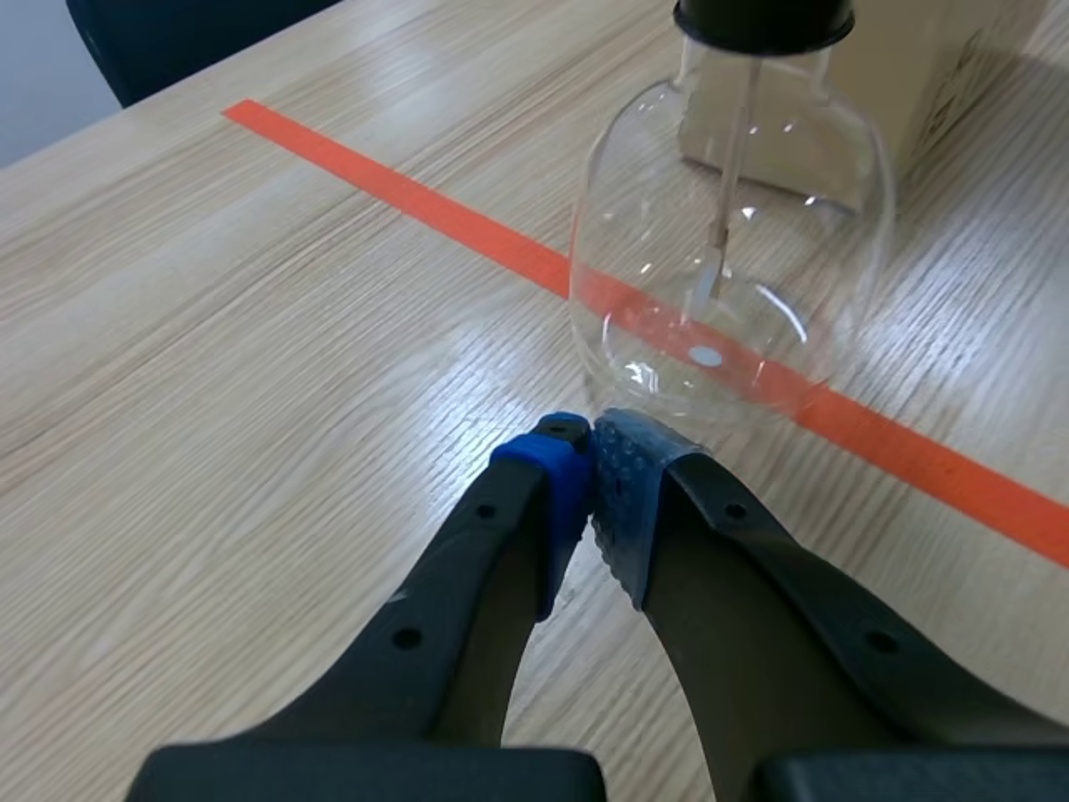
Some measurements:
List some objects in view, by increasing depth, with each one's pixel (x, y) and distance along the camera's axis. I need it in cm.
1. clear glass bottle: [732, 54], 14.2 cm
2. red tape strip: [987, 497], 19.6 cm
3. cardboard box: [914, 67], 22.6 cm
4. black chair: [141, 49], 42.9 cm

